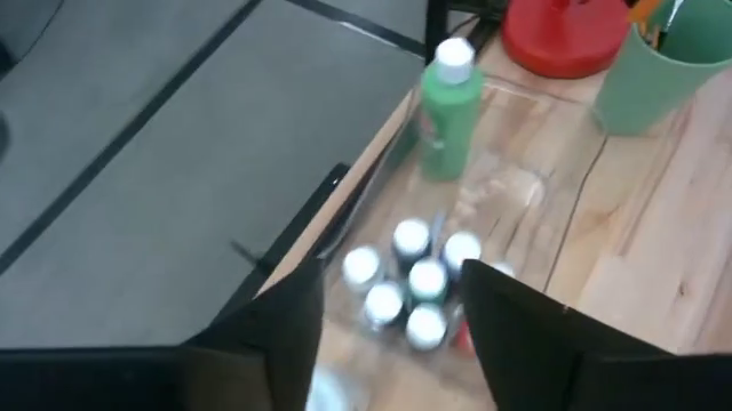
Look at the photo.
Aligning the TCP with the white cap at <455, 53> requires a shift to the right.
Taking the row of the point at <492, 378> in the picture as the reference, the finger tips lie above it.
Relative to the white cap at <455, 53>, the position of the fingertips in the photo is lower.
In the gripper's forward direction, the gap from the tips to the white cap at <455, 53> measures 20 cm.
